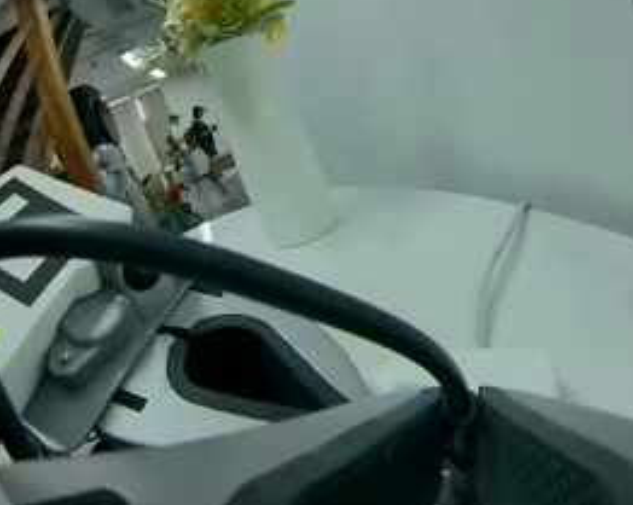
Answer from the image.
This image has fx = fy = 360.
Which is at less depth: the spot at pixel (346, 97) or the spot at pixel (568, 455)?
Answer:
spot at pixel (568, 455)
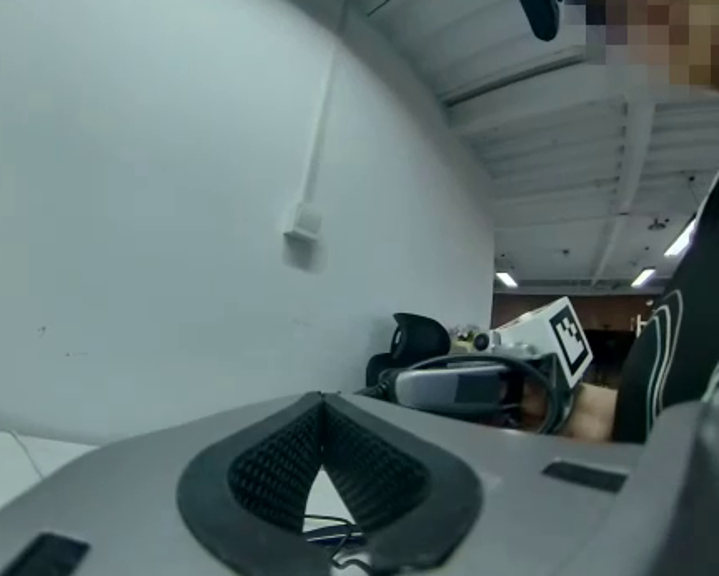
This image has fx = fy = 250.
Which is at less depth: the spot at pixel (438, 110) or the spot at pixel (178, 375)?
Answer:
spot at pixel (178, 375)
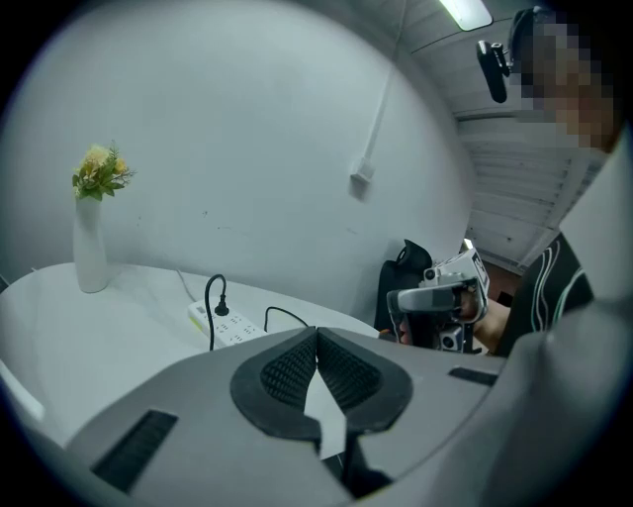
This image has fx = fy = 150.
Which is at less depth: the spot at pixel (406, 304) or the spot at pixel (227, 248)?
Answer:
spot at pixel (406, 304)
